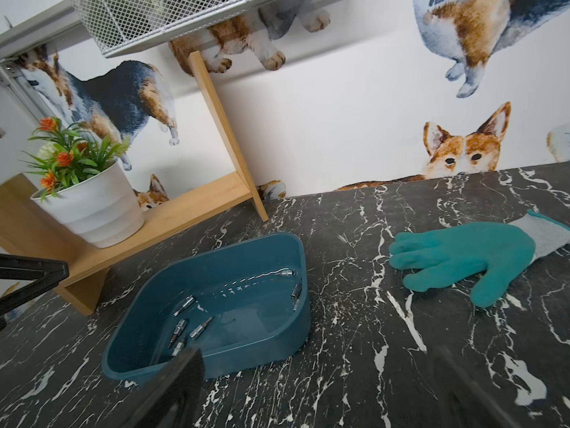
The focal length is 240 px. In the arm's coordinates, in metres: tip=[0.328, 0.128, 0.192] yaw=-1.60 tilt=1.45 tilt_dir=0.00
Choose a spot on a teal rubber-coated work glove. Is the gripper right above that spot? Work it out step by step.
Teal rubber-coated work glove: at (462, 250)
Where the gripper would land: below the picture
Error right in the picture ≈ 0.155 m
Error up in the picture ≈ 0.197 m
Picture right, in the arm's axes = (cos(yaw), sin(yaw)) = (cos(-1.60), sin(-1.60)) = (-0.029, -1.000)
Picture up, in the arm's axes = (-sin(yaw), cos(yaw)) = (1.000, -0.029)
Move = error right × picture right + error up × picture up = 0.155 × (-0.029, -1.000) + 0.197 × (1.000, -0.029) = (0.193, -0.161) m
Goal = tip + move = (0.328, 0.128) + (0.193, -0.161) = (0.521, -0.033) m
Length of the move = √(0.193² + (-0.161)²) = 0.251 m
Lined up (within 0.02 m)? 0.251 ≥ 0.02, so no
